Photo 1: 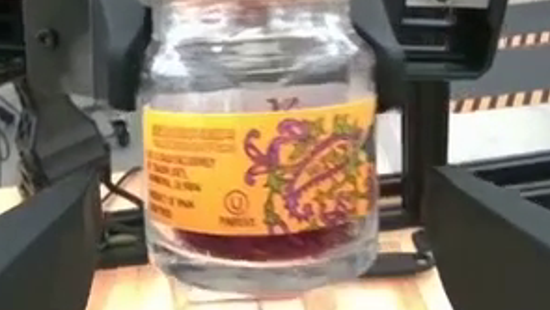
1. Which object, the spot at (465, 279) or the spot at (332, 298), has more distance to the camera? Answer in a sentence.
The spot at (332, 298) is further away.
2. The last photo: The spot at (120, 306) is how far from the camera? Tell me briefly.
Roughly 22.8 inches.
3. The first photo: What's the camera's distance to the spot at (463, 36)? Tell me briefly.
Depth: 8.0 inches.
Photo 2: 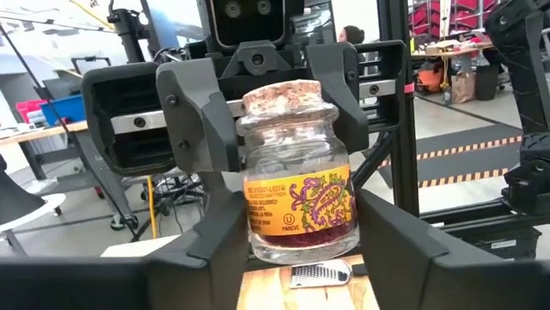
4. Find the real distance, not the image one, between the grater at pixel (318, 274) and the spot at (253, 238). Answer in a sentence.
The distance is about 18.9 inches.
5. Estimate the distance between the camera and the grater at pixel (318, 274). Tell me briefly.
Maybe 20.7 inches.
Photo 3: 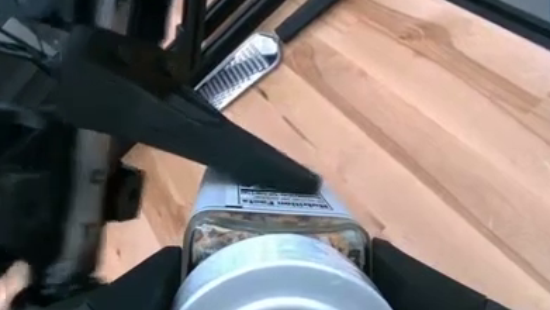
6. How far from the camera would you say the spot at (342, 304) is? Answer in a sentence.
It's about 2.8 inches away.
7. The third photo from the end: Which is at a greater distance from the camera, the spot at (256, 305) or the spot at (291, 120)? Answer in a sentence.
The spot at (256, 305) sits farther back.
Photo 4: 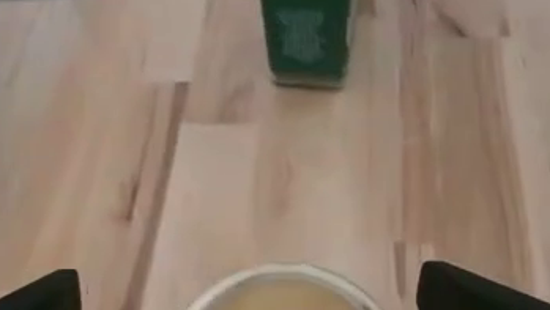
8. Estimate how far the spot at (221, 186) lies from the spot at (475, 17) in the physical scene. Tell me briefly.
Best guess: 6.9 inches.
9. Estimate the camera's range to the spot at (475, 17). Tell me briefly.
Roughly 12.4 inches.
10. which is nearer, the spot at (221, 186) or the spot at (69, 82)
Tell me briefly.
The spot at (221, 186), I think.
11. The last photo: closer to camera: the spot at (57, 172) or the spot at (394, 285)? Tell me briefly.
the spot at (394, 285)
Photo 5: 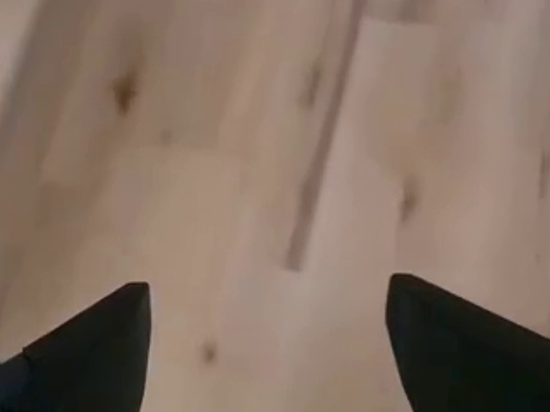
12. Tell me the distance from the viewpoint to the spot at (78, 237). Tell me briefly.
Depth: 13.3 inches.
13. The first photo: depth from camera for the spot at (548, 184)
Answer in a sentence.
The spot at (548, 184) sits about 26.0 inches away.
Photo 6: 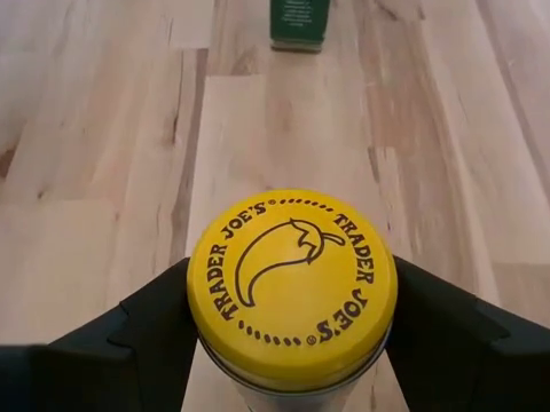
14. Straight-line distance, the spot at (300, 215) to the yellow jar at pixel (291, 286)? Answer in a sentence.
I get 0.7 inches.
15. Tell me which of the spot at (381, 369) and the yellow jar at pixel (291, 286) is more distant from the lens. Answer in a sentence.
The spot at (381, 369) sits farther back.
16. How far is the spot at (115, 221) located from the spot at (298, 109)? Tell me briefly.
roughly 5.8 inches
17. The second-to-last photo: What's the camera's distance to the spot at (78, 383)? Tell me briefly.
2.7 inches.
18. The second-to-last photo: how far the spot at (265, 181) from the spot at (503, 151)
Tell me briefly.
~5.4 inches
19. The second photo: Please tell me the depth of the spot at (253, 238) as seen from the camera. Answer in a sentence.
I'd estimate 3.8 inches.
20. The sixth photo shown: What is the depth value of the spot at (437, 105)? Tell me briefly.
Looks like 10.8 inches.
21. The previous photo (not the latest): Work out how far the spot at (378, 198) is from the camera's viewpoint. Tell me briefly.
13.0 inches, roughly.
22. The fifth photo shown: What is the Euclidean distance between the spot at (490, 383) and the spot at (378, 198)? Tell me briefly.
approx 10.2 inches
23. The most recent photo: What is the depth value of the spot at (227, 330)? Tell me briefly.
2.9 inches or so.
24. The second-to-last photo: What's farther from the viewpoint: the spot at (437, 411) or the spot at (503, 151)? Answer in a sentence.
The farther one is the spot at (503, 151).
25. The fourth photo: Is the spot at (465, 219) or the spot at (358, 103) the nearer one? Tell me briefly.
The spot at (465, 219), I think.
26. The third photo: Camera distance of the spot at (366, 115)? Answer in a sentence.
I'd say 16.7 inches.
